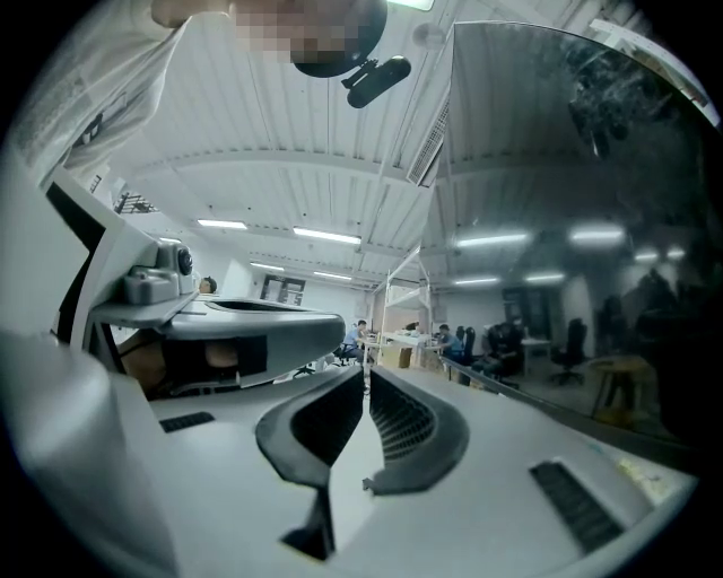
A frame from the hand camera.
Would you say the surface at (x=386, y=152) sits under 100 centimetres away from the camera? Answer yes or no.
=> no
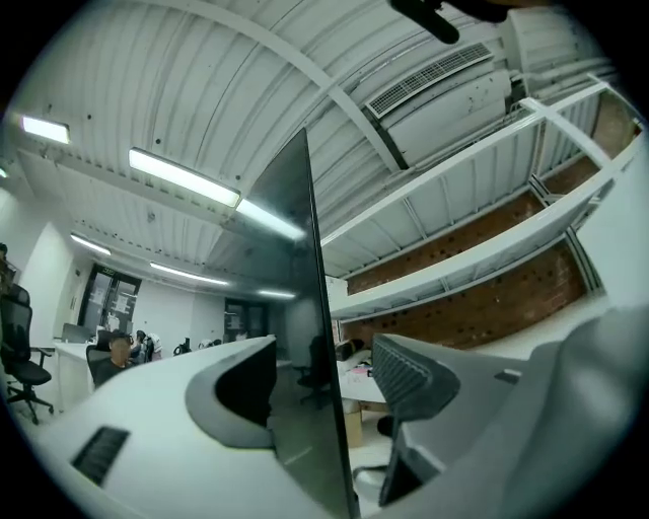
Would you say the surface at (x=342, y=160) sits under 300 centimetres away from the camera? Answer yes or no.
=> yes
